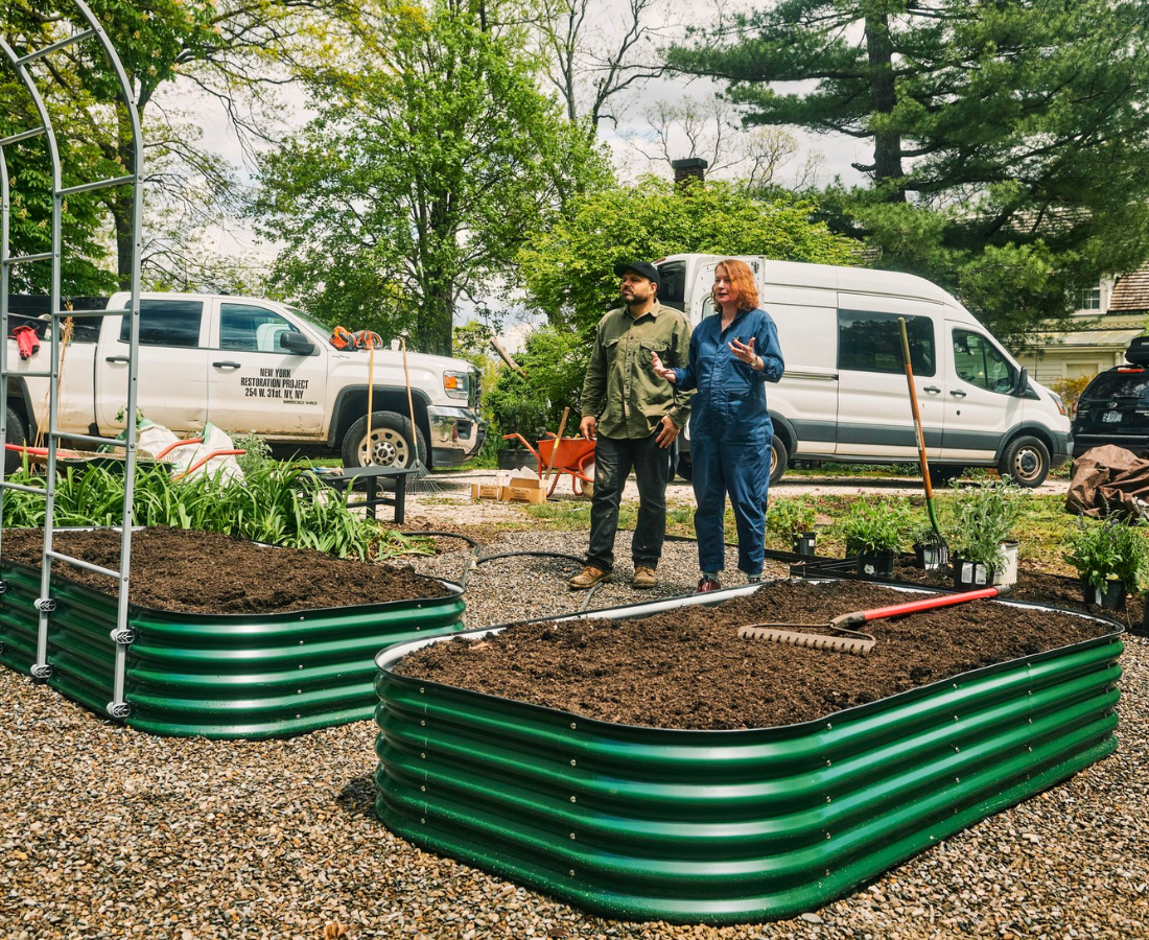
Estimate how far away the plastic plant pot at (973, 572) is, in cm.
576.6
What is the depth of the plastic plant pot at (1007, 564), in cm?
594.1
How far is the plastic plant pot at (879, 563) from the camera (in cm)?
633.6
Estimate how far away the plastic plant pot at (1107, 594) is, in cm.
580.9
